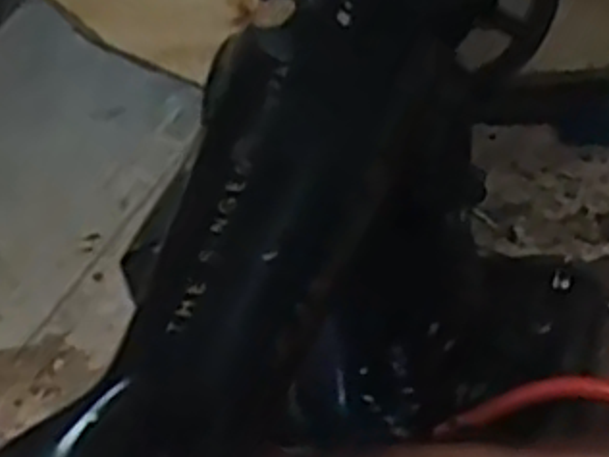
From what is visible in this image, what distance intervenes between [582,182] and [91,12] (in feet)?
0.904

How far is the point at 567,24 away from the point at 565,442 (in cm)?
23.2

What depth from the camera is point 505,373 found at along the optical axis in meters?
0.479

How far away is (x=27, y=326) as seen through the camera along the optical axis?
0.566m

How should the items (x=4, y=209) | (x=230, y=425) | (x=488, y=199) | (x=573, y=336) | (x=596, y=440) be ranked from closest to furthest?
(x=230, y=425) → (x=596, y=440) → (x=573, y=336) → (x=488, y=199) → (x=4, y=209)

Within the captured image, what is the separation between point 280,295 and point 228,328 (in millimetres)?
20

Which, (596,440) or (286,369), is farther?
(596,440)

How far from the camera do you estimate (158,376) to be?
294 millimetres

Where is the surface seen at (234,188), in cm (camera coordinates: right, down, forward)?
(-2.1, -1.2, 33.8)

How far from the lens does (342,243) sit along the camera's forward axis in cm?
34.8

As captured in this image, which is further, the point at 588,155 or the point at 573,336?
the point at 588,155

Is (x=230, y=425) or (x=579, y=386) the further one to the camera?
(x=579, y=386)

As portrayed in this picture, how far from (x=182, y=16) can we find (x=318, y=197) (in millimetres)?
287

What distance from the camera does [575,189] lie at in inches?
22.16

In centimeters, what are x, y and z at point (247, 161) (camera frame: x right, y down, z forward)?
(-1.7, -2.0, 34.3)

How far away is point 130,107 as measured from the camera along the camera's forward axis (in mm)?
670

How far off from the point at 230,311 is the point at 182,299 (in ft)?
0.045

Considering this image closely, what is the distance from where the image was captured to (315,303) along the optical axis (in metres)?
0.334

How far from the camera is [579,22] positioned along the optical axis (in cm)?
57.6

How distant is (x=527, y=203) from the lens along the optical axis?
0.566m

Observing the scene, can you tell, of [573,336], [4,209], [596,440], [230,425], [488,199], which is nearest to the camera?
[230,425]

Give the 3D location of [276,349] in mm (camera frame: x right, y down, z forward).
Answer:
(-8, 35, 323)

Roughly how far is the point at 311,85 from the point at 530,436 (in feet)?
0.608
